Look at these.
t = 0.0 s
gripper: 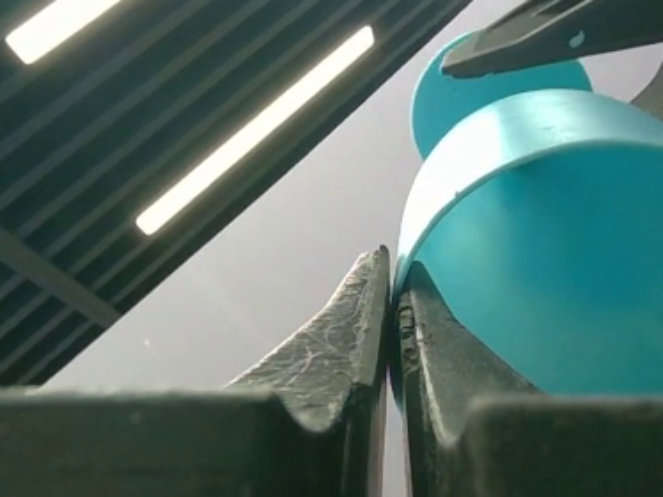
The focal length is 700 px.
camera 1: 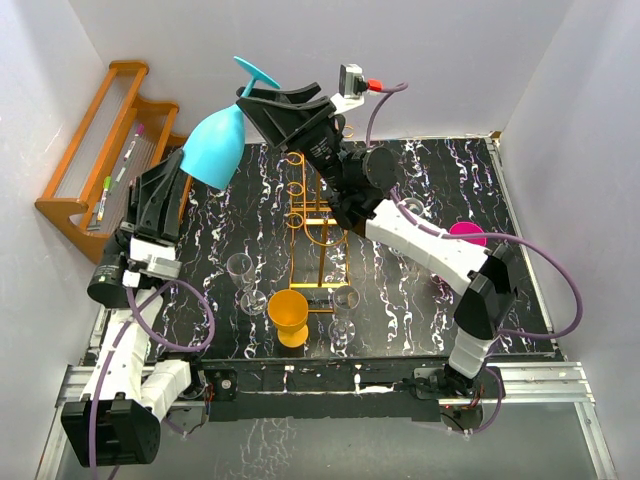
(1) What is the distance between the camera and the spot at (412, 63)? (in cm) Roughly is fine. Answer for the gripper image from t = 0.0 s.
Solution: The camera sees the spot at (412, 63) at a depth of 91 centimeters.
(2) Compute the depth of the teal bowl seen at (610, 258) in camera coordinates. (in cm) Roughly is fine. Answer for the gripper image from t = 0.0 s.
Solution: Measured from the camera, the teal bowl seen at (610, 258) is 16 centimeters away.
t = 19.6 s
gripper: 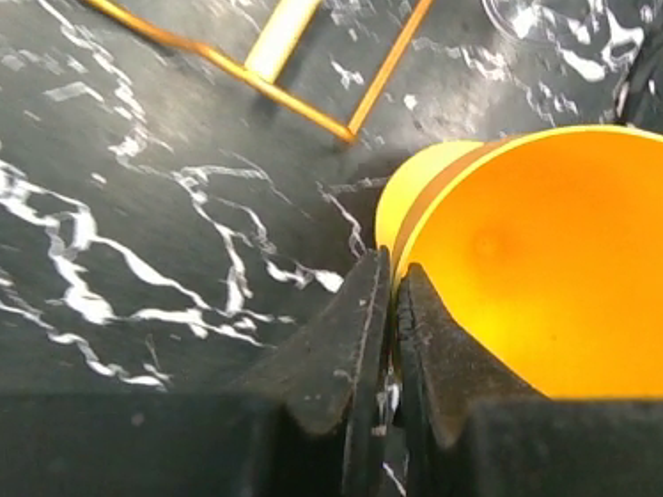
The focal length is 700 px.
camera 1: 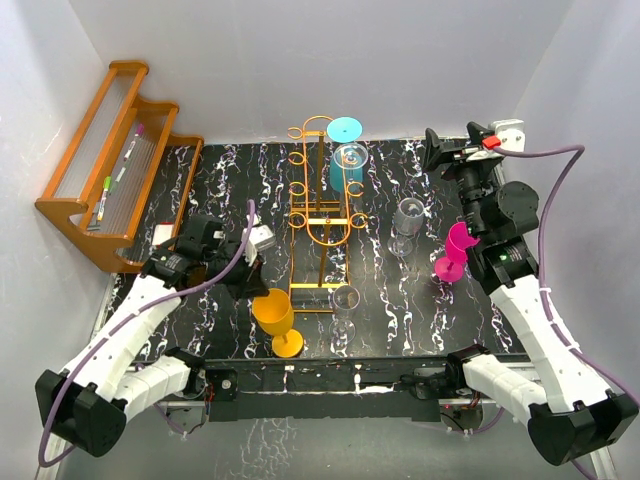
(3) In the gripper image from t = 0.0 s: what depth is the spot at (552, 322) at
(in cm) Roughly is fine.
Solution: The spot at (552, 322) has a depth from the camera of 16 centimeters.
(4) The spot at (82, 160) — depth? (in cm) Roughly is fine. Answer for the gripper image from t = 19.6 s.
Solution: From the lens, the spot at (82, 160) is about 32 centimeters away.
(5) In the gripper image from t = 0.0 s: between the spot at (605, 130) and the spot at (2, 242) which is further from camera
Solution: Between the spot at (605, 130) and the spot at (2, 242), the object deeper in the scene is the spot at (2, 242).
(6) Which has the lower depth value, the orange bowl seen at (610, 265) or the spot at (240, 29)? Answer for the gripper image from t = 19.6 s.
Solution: Comparing how far the orange bowl seen at (610, 265) and the spot at (240, 29) are from the camera, the nearer is the orange bowl seen at (610, 265).
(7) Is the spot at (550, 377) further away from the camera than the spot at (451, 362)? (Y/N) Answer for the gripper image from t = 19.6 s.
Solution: Y
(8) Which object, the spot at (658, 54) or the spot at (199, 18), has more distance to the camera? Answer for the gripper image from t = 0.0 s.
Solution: Given the spot at (658, 54) and the spot at (199, 18), the farther one from the lens is the spot at (199, 18).
